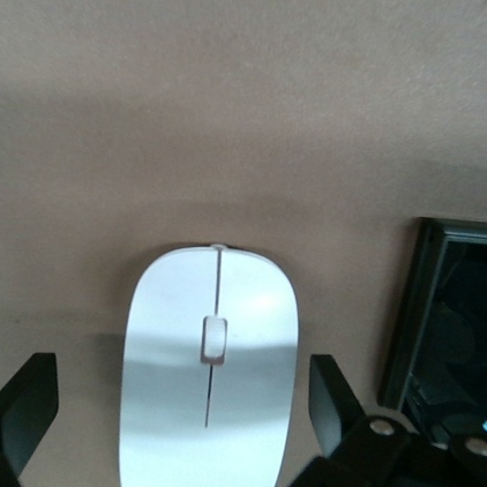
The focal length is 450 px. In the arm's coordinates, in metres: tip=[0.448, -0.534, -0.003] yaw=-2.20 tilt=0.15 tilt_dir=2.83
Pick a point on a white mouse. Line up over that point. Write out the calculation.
White mouse: pixel (210, 377)
Spot straight below the gripper: (183, 384)
Gap right in the picture ≈ 0.010 m
Gap up in the picture ≈ 0.016 m
Picture right, in the arm's axes = (cos(yaw), sin(yaw)) = (cos(-2.20), sin(-2.20)) = (-0.589, -0.808)
Picture up, in the arm's axes = (-sin(yaw), cos(yaw)) = (0.808, -0.589)
Move = gap right * picture right + gap up * picture up = 0.010 * (-0.589, -0.808) + 0.016 * (0.808, -0.589) = (0.007, -0.018) m
Goal = tip + move = (0.448, -0.534) + (0.007, -0.018) = (0.455, -0.552) m
Distance to move = sqrt(0.007^2 + (-0.018)^2) = 0.019 m
Lined up before moving (within 0.02 m)? 0.019 < 0.02, so yes
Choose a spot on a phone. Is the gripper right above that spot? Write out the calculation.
Phone: pixel (486, 331)
Spot straight below the gripper: (183, 384)
Gap right in the picture ≈ 0.108 m
Gap up in the picture ≈ 0.020 m
Picture right, in the arm's axes = (cos(yaw), sin(yaw)) = (cos(-2.20), sin(-2.20)) = (-0.589, -0.808)
Picture up, in the arm's axes = (-sin(yaw), cos(yaw)) = (0.808, -0.589)
Move = gap right * picture right + gap up * picture up = 0.108 * (-0.589, -0.808) + 0.020 * (0.808, -0.589) = (-0.047, -0.099) m
Goal = tip + move = (0.448, -0.534) + (-0.047, -0.099) = (0.401, -0.633) m
Distance to move = sqrt((-0.047)^2 + (-0.099)^2) = 0.110 m
Lined up (within 0.02 m)? 0.110 >= 0.02, so no
